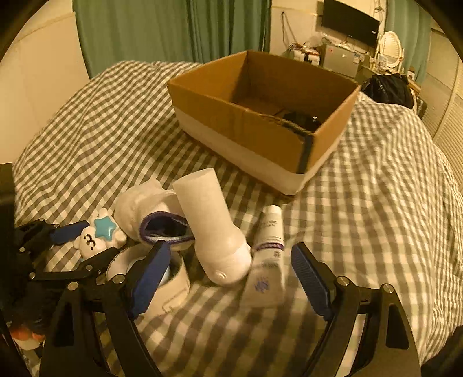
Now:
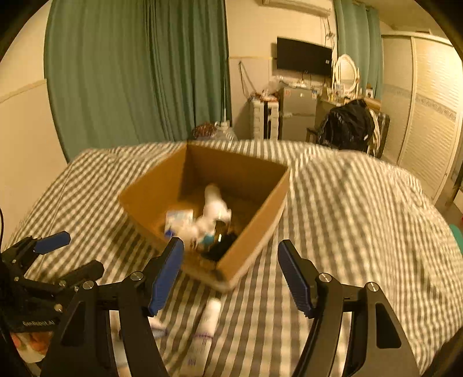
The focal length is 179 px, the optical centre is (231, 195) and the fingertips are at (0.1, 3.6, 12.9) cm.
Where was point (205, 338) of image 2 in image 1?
[276, 248]
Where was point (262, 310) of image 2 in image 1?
[334, 219]
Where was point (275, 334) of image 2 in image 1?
[353, 244]
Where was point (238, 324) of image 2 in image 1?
[306, 233]
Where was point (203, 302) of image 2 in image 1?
[259, 209]
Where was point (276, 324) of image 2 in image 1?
[353, 234]
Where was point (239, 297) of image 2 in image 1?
[303, 206]
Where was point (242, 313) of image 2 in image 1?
[310, 222]
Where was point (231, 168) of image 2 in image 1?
[292, 82]
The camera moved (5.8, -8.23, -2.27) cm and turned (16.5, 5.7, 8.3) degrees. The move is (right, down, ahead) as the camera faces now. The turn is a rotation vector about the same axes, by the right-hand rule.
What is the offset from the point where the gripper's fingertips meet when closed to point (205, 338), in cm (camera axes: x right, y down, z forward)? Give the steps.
Match in image 1: (276, 248)
Lens distortion: too large to triangulate
Estimated depth ≈ 15.4 cm
Right of the camera ≈ -2.9 cm
Down from the camera ≈ 16.3 cm
Offset = (right, down, depth) − fingertips = (-2.9, 16.3, 15.4) − (0.1, 3.6, 12.9) = (-3.0, 12.7, 2.5) cm
Would closing now pinch that exact spot? no
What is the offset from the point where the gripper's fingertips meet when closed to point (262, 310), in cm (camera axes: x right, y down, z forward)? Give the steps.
Match in image 1: (334, 219)
Lens distortion: too large to triangulate
Estimated depth ≈ 18.2 cm
Right of the camera ≈ 3.7 cm
Down from the camera ≈ 13.9 cm
Offset = (right, down, depth) − fingertips = (3.7, 13.9, 18.2) − (0.1, 3.6, 12.9) = (3.6, 10.3, 5.3) cm
Would closing now pinch that exact spot? no
